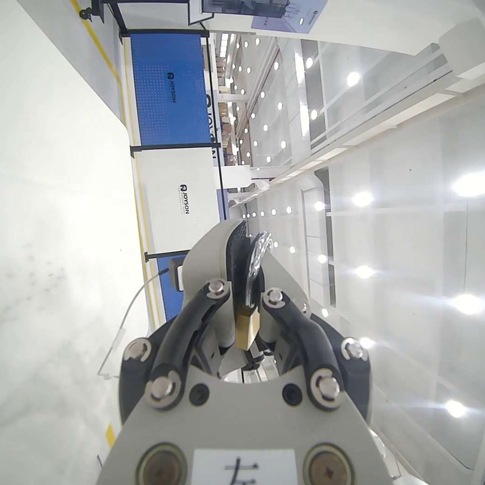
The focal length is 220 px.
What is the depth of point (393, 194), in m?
3.55
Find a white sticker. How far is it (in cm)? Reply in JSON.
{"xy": [245, 465], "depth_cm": 4.6}
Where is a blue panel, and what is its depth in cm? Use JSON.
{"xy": [168, 87], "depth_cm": 268.0}
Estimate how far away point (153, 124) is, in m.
2.72
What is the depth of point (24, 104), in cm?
21.2
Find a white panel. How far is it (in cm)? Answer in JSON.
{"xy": [181, 202], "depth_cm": 290.3}
